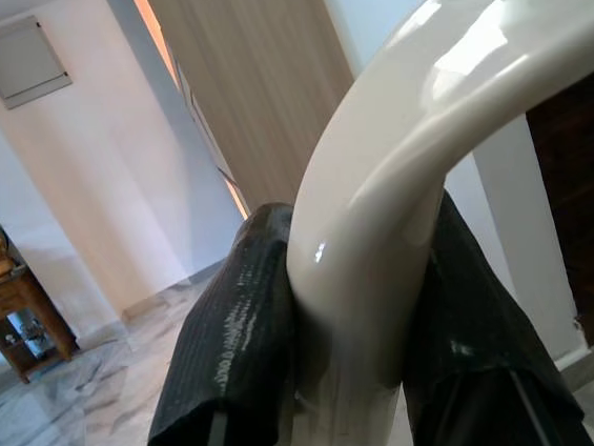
(1) What's the depth of point column 554, row 286 in this frame?
Solution: 92.4 centimeters.
(2) Give me the range from the camera to point column 201, row 1.
Solution: 103.3 centimeters.
(3) I'd like to know the distance between point column 554, row 286 and point column 552, row 28.
Solution: 102.0 centimeters.
(4) Find the distance between point column 347, row 47 and the camera.
Solution: 106.4 centimeters.
(5) I'd like the distance from the camera to point column 209, row 17.
Solution: 104.5 centimeters.
(6) Give me the depth of point column 576, row 75.
Solution: 6.8 centimeters.
(7) What's the camera's distance to point column 322, row 332?
Solution: 6.5 centimeters.
